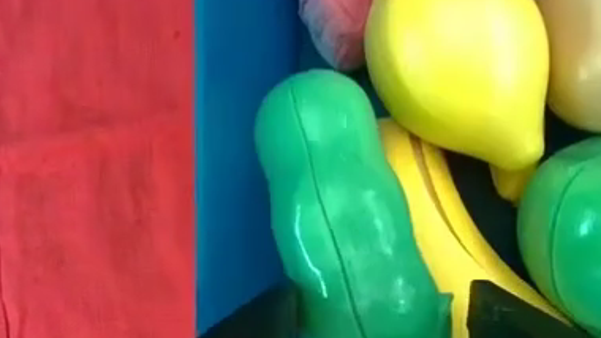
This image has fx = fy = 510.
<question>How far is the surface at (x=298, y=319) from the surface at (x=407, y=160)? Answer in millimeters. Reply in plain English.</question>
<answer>Roughly 53 mm in a straight line.</answer>
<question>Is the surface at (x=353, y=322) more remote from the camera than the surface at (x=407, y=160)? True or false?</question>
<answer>false</answer>
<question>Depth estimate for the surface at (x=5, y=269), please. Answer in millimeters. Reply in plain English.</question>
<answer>182 mm, roughly.</answer>
